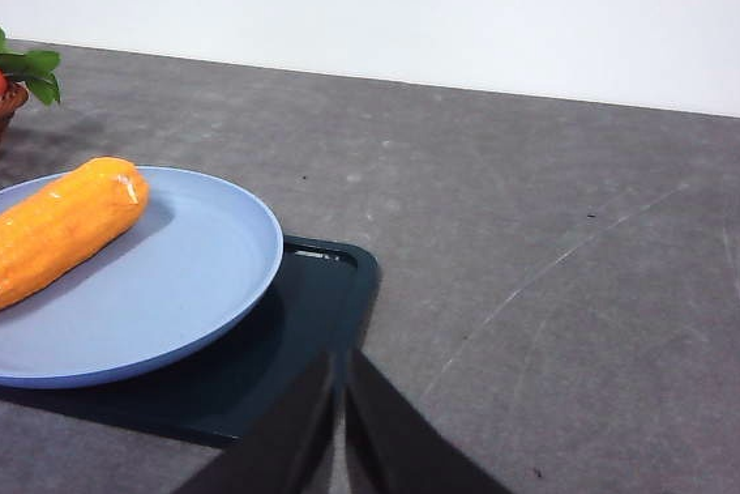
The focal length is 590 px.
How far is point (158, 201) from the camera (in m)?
0.409
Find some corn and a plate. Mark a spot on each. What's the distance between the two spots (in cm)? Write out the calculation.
Corn: at (43, 235), depth ~ 31.3 cm
Plate: at (189, 285), depth ~ 34.2 cm
Gap in the image plane ~ 7.6 cm
Depth gap = 34.2 - 31.3 = 2.9 cm
Distance = sqrt(gap in the image plane**2 + depth gap**2) = sqrt(7.6**2 + 2.9**2) = 8.1 cm
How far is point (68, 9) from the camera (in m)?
0.779
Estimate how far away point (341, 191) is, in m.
0.471
